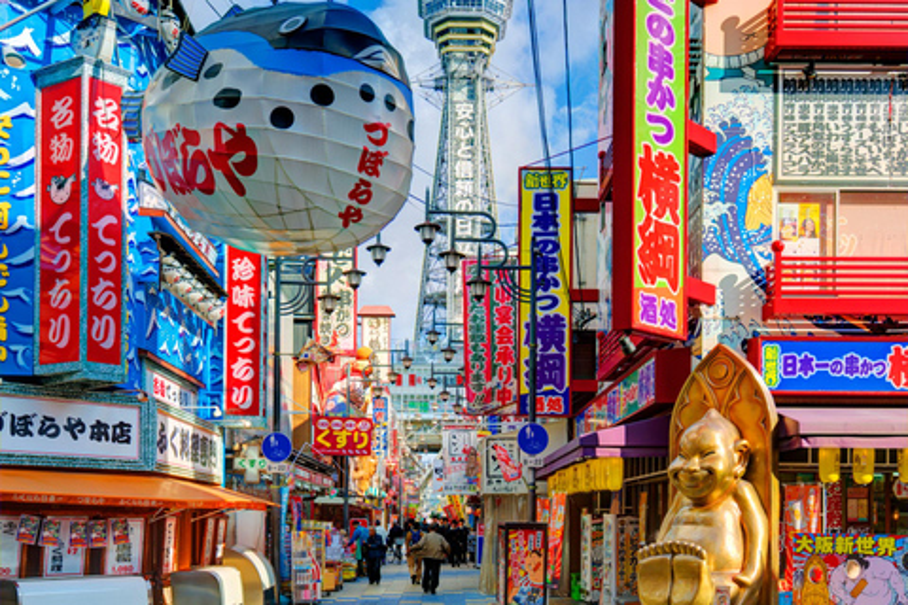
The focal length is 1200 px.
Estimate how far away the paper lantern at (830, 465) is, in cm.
1303.9
